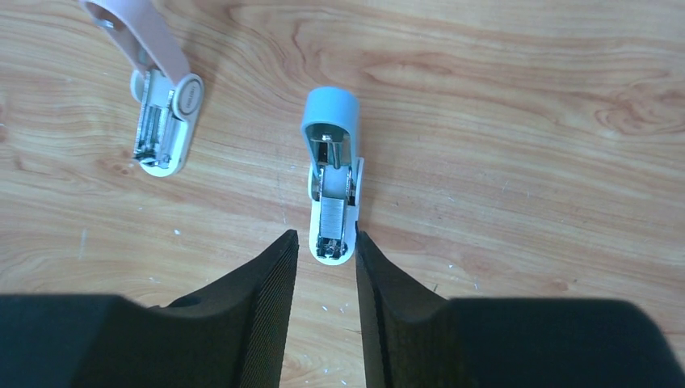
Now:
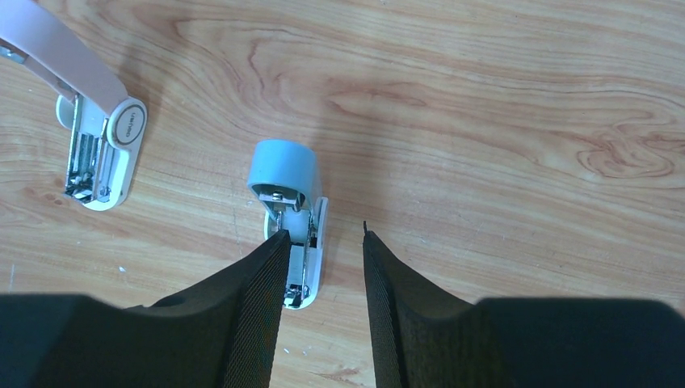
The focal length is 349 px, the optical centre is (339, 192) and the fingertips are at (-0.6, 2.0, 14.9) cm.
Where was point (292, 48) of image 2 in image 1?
[331, 26]
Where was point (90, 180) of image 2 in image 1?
[154, 149]
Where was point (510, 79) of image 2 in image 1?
[530, 46]
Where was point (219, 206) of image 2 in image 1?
[265, 171]
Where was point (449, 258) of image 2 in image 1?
[477, 215]
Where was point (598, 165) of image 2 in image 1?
[617, 123]
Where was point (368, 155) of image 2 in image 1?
[400, 120]
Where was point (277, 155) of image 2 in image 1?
[329, 98]
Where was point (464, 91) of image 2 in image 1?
[487, 59]
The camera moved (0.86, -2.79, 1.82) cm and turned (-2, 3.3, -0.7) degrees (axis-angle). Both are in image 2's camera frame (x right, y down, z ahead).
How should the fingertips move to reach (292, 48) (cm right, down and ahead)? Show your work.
In image 1: (331, 26)
Lens distortion: small
Corrected for the turn = (331, 26) rotated by (2, -3.3, 0.7) degrees = (313, 10)
Disparity in y = 10 - 48 = -38 px
Pixels from centre = 10 - 192 = -182 px
Depth = (focal length * move down - pixels from centre * move ahead) / disparity = (349 * (-2.79) - (-182) * 1.82) / (-38) = (-973.71 - (-331.24)) / (-38) = -642.47 / (-38) = 16.9 cm
Right of the camera = (x - centre x) * depth / focal length = (292 - 339) * 16.9 / 349 = -2.3 cm
Down from the camera = (y - centre y) * depth / focal length = (48 - 192) * 16.9 / 349 = -7.0 cm
From the fingertips = (right, down, depth) - fingertips = (-2.3, -7.0, 16.9) - (-0.6, 2.0, 14.9) = (-1.7, -9.0, 2.0) cm
Would closing now pinch that exact spot? no
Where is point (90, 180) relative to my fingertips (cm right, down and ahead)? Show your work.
In image 1: (154, 149)
Lens distortion: small
Corrected for the turn = (154, 149) rotated by (2, -3.3, 0.7) degrees = (127, 132)
Disparity in y = 132 - 180 = -48 px
Pixels from centre = 132 - 192 = -60 px
Depth = (focal length * move down - pixels from centre * move ahead) / disparity = (349 * (-2.79) - (-60) * 1.82) / (-48) = (-973.71 - (-109.2)) / (-48) = -864.51 / (-48) = 18.0 cm
Right of the camera ~ -13.0 cm
Down from the camera ~ -0.6 cm
From the fingertips = (right, down, depth) - fingertips = (-13.0, -0.6, 18.0) - (-0.6, 2.0, 14.9) = (-12.4, -2.6, 3.1) cm
Would closing now pinch that exact spot? no
